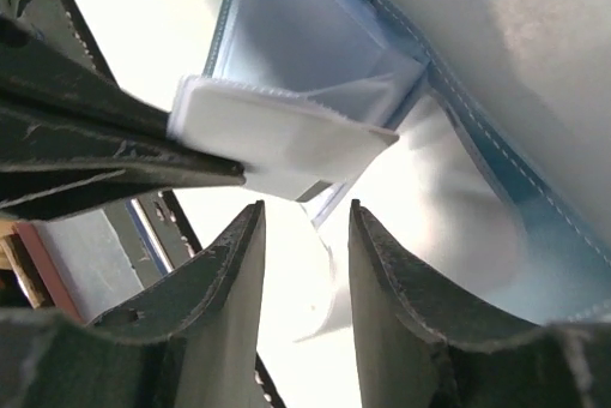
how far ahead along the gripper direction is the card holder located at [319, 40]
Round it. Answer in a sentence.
The approach-axis offset between the TCP and the card holder located at [319, 40] is 5 centimetres.

